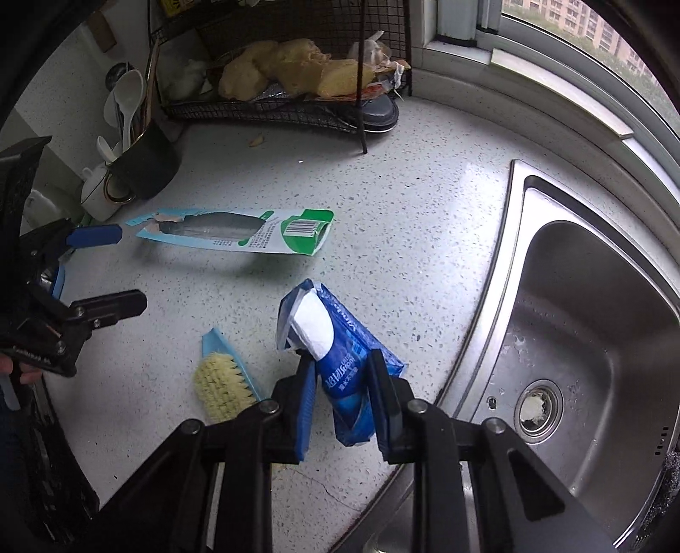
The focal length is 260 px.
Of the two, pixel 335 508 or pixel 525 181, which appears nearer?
pixel 335 508

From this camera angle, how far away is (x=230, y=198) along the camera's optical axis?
0.24 m

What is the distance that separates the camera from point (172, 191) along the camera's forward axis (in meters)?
0.27

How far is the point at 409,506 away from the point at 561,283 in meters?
0.34

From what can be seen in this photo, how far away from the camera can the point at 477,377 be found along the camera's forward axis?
0.525ft

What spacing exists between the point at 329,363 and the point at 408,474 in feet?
0.37

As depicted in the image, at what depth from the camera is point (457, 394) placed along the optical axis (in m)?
0.15

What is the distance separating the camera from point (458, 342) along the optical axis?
0.17 metres

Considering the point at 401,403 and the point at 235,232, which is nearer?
the point at 401,403

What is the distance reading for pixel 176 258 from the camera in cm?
23.0

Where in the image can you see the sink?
[595,332]

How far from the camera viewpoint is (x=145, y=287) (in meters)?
0.23

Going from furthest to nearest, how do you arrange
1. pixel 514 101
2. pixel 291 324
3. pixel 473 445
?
pixel 514 101 > pixel 291 324 > pixel 473 445

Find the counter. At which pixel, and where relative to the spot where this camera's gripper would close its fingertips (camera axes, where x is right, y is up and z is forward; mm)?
(383, 204), offset (34, 110, 86)

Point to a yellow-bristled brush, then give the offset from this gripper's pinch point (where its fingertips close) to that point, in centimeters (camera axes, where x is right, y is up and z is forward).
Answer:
(223, 383), offset (-8.0, -2.6, 2.4)

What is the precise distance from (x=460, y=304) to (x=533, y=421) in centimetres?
33.9

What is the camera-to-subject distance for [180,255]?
231 millimetres

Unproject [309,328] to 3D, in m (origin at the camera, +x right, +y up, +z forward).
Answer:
(-0.013, -0.016, 0.105)

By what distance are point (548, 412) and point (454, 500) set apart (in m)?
0.45

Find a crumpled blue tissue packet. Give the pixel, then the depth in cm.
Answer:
(340, 366), 10.5 cm

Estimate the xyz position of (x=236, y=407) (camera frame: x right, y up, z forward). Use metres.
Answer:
(-0.070, -0.077, 0.148)
